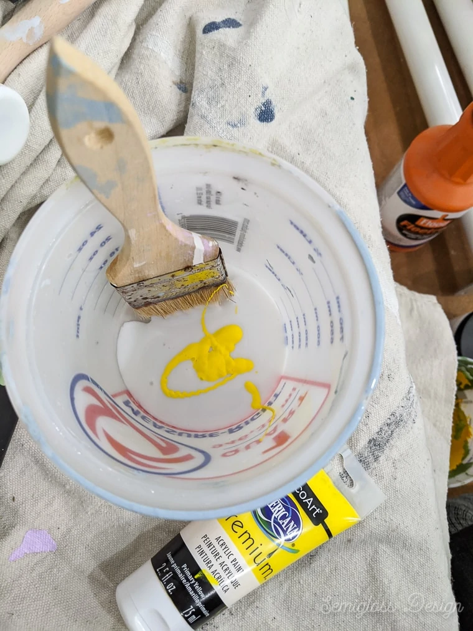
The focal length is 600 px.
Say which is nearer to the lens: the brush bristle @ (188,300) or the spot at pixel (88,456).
spot at pixel (88,456)
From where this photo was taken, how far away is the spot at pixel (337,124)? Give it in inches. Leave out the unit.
15.2
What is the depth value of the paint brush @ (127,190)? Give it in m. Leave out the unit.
0.249
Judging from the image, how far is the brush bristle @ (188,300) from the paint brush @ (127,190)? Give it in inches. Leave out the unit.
4.7
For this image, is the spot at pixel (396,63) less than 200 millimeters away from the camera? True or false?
False.
